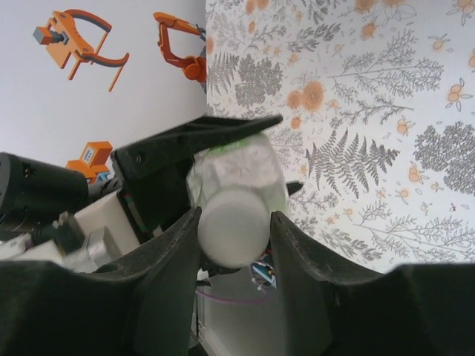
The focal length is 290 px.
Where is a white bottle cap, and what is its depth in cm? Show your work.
Position in the image: (234, 226)
Opposite edges: (233, 189), (233, 268)
Size in the image = 268 - 189 = 79 px
Actual size ≈ 3.6 cm
Distance = focal length · actual size / size in the image = 290 · 3.6 / 79 = 13.2 cm
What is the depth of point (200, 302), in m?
0.99
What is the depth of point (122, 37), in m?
0.68
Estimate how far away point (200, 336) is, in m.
1.03
